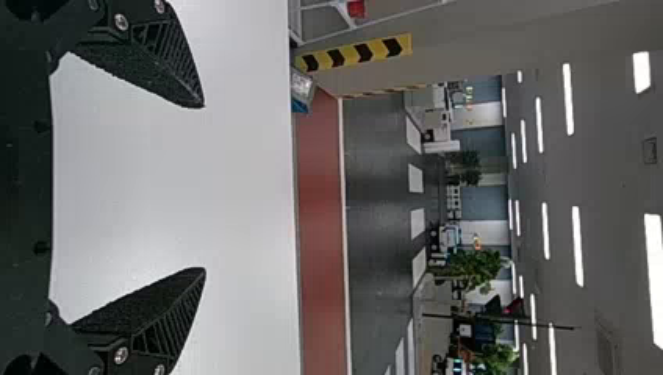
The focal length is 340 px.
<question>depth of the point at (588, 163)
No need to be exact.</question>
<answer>483 cm, roughly.</answer>
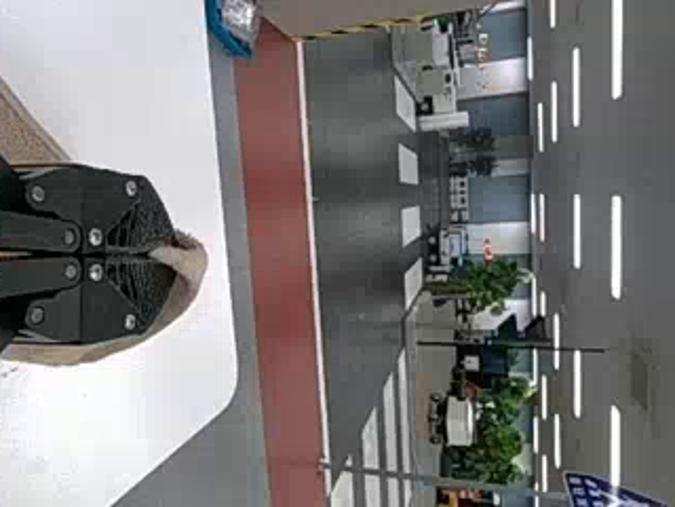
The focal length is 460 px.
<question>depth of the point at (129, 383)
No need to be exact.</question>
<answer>39 cm, roughly.</answer>
